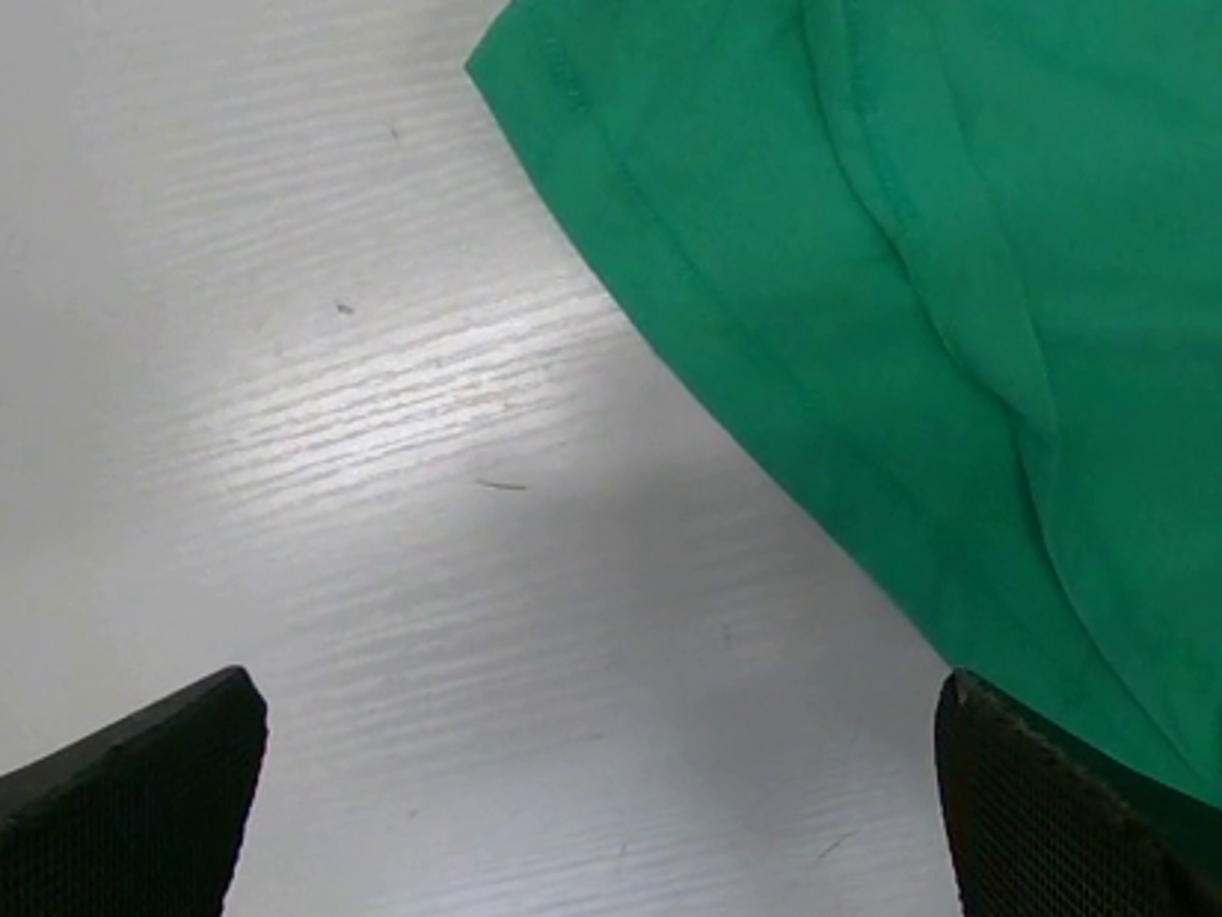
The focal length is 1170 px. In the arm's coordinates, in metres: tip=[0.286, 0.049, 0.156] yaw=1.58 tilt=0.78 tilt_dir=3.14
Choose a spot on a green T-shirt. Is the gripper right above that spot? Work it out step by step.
Green T-shirt: pixel (1095, 203)
Spot straight below the gripper: (611, 561)
Error right in the image ≈ 0.119 m
Error up in the image ≈ 0.088 m
Image right, in the arm's axes = (cos(yaw), sin(yaw)) = (cos(1.58), sin(1.58)) = (-0.009, 1.000)
Image up, in the arm's axes = (-sin(yaw), cos(yaw)) = (-1.000, -0.009)
Move = error right * image right + error up * image up = 0.119 * (-0.009, 1.000) + 0.088 * (-1.000, -0.009) = (-0.089, 0.118) m
Goal = tip + move = (0.286, 0.049) + (-0.089, 0.118) = (0.197, 0.167) m
Length of the move = sqrt((-0.089)^2 + 0.118^2) = 0.148 m
Lined up (within 0.02 m)? 0.148 >= 0.02, so no
